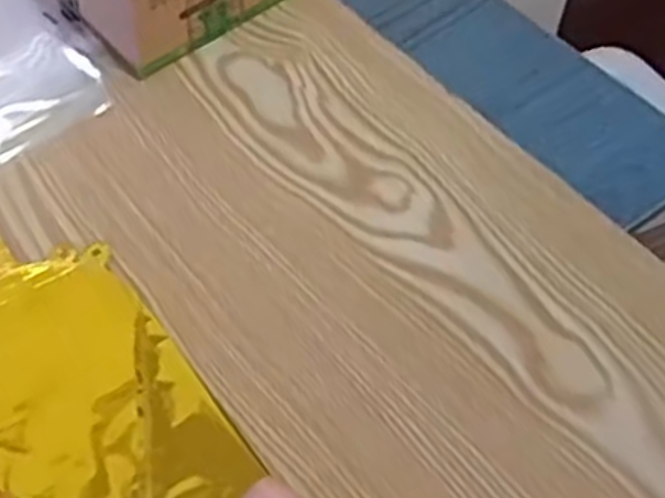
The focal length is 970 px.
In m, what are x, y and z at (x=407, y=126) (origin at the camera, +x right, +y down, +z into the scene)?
(0.043, -0.073, 0.593)

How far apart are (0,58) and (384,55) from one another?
25.0 cm

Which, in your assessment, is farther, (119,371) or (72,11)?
(72,11)

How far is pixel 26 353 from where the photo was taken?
19.14 inches

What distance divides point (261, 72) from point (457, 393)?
0.246 m

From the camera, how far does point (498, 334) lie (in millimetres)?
516

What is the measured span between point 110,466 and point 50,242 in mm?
144

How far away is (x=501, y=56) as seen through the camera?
0.675 m

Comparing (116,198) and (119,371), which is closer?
(119,371)

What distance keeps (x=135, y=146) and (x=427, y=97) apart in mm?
180

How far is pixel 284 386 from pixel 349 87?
212mm

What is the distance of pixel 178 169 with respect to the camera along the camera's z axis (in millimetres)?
570

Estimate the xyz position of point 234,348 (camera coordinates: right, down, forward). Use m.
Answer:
(-0.051, 0.052, 0.501)

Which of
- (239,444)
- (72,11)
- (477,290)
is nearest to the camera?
(239,444)

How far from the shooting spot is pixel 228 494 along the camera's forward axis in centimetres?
45.3

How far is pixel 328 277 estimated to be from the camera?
53.1 centimetres

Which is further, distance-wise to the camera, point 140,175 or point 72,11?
point 72,11

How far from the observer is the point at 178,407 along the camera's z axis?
1.561ft

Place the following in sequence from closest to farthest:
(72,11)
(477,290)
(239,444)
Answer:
(239,444) < (477,290) < (72,11)

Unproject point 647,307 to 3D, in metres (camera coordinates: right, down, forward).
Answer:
(0.158, 0.030, 0.529)

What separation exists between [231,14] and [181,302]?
209mm

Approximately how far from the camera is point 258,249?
539 millimetres

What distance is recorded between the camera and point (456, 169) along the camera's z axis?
57.5 centimetres
